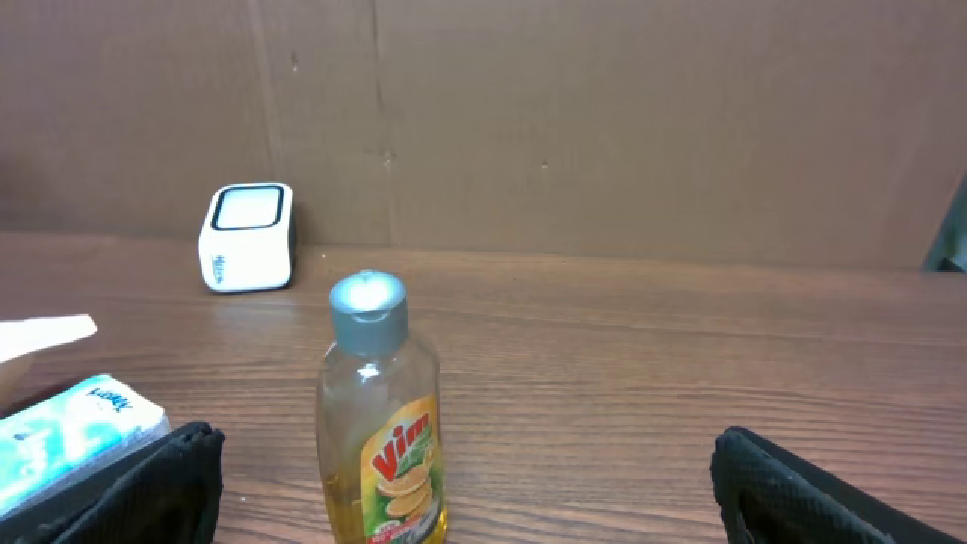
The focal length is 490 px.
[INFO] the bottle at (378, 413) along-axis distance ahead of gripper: 4 inches
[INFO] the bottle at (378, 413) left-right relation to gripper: Left
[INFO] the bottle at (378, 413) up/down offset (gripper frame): Down by 3 inches
